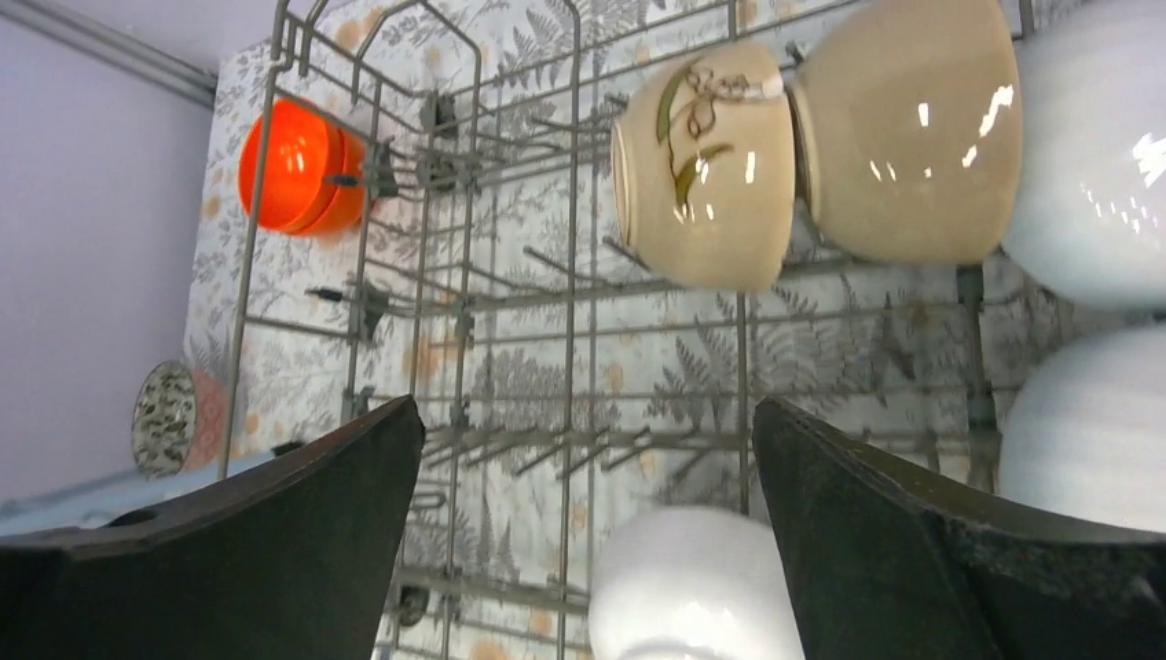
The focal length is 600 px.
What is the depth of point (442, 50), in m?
0.52
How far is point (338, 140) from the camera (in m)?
0.47
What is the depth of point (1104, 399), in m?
0.18
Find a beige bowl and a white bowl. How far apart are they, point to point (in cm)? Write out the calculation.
Beige bowl: at (701, 134), depth: about 23.4 cm
White bowl: at (690, 597), depth: about 22.7 cm
Offset in the image plane: about 18.0 cm
Depth offset = 23.4 - 22.7 = 0.7 cm
Distance = sqrt(offset in the image plane^2 + depth offset^2) = sqrt(18.0^2 + 0.7^2) = 18.0 cm
